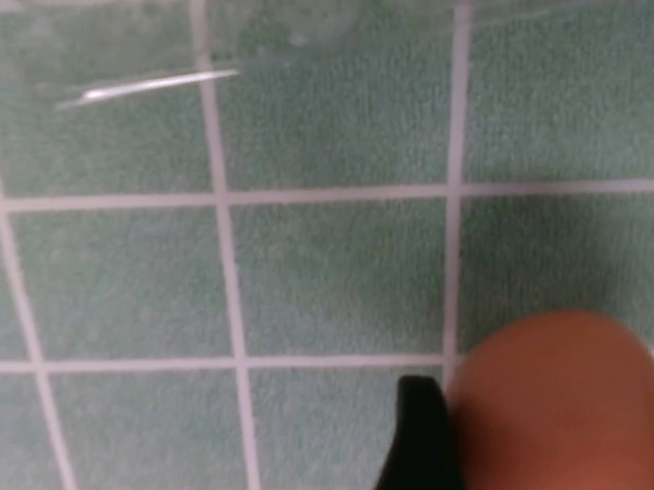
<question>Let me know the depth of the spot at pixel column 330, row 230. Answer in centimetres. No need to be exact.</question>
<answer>13</answer>
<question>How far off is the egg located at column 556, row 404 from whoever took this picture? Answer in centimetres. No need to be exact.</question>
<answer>10</answer>
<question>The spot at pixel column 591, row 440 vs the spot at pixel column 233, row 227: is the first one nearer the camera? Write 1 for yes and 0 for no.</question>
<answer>1</answer>
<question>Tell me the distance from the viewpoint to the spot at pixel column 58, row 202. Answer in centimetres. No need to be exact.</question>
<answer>13</answer>
